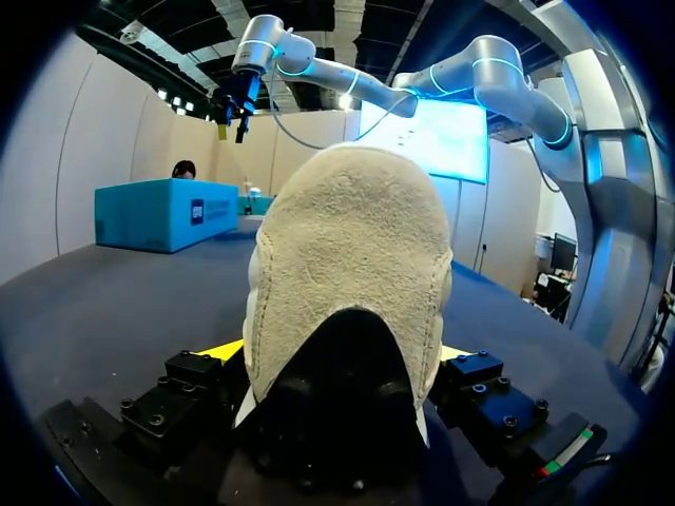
<question>In terms of distance to the camera, which is greater: the spot at pixel (x=184, y=300) or the spot at pixel (x=197, y=153)?</question>
<answer>spot at pixel (x=197, y=153)</answer>
<question>Depth to the spot at pixel (x=172, y=317), please. Give it in centimetres.</question>
<answer>15.8</answer>
<question>Determine whether the spot at pixel (x=265, y=124) is located at a distance greater than 130 cm from the camera. Yes or no?</question>
<answer>Yes.</answer>
<question>Estimate the true distance between the spot at pixel (x=158, y=191) and the spot at pixel (x=288, y=203). Give it in centimetres.</question>
<answer>40.6</answer>
<question>Measure the straight-line distance from the spot at pixel (x=197, y=153) to the spot at pixel (x=172, y=317). Give it in centimetres.</question>
<answer>279.0</answer>
